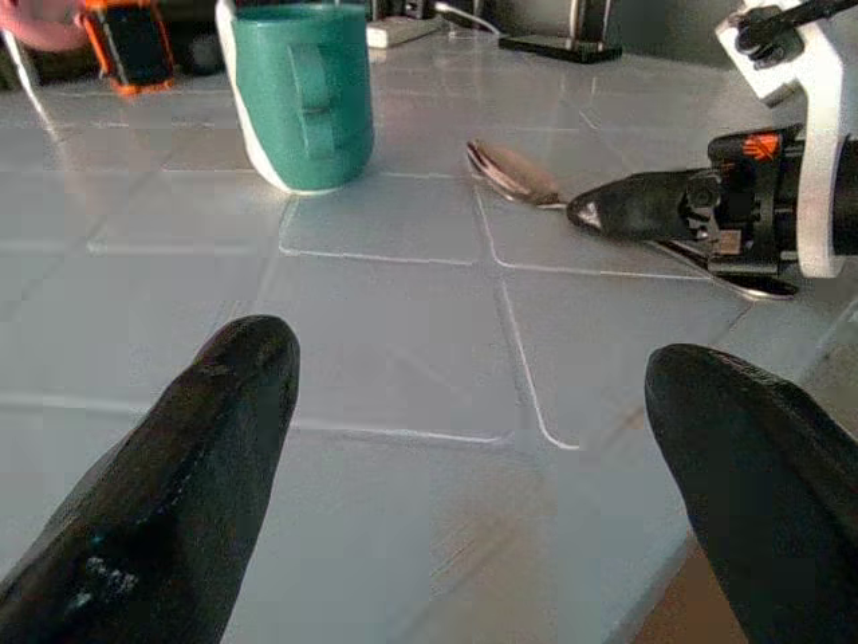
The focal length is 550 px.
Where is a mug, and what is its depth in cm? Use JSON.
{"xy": [302, 94], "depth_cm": 27.8}
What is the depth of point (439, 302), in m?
0.23
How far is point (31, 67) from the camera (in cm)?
57.2
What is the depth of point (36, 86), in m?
0.58
